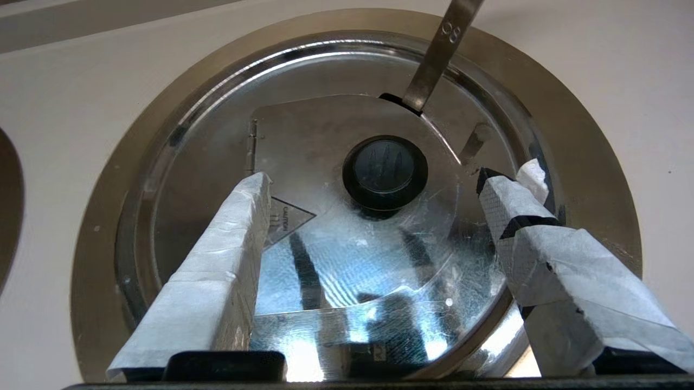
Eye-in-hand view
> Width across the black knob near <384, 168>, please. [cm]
It measures about 4.4 centimetres.
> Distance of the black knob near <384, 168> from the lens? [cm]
Depth: 18.0 centimetres.
